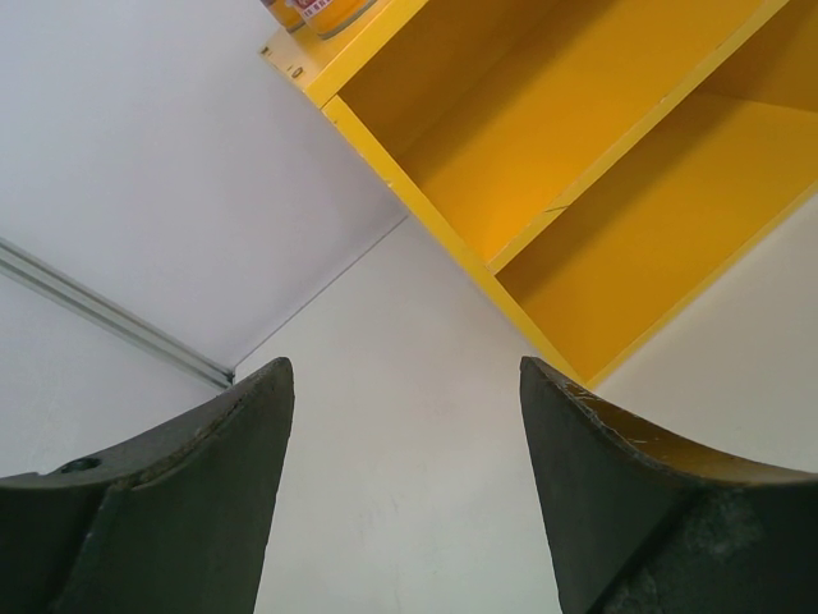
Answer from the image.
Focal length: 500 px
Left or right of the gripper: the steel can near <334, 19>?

Left, no doubt.

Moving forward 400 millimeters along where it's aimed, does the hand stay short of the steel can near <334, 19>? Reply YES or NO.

NO.

